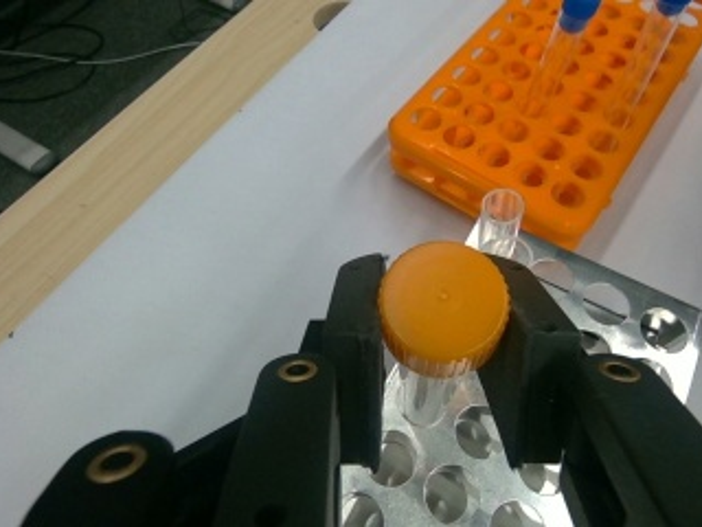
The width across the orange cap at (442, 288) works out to 2 centimetres.
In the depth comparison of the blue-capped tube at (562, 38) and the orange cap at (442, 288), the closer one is the orange cap.
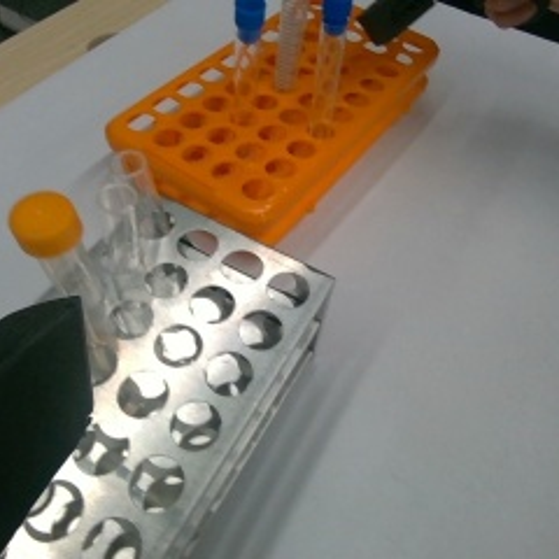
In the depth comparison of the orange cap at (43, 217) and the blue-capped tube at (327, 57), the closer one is the orange cap.
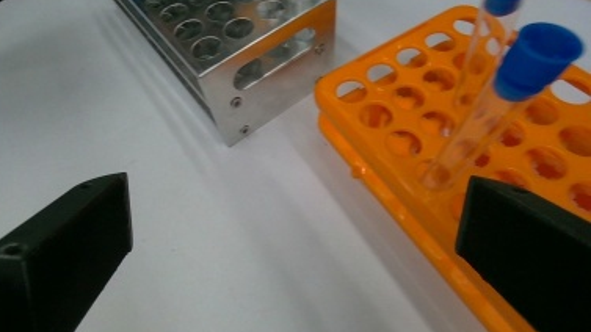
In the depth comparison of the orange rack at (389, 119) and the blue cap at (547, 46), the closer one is the blue cap.
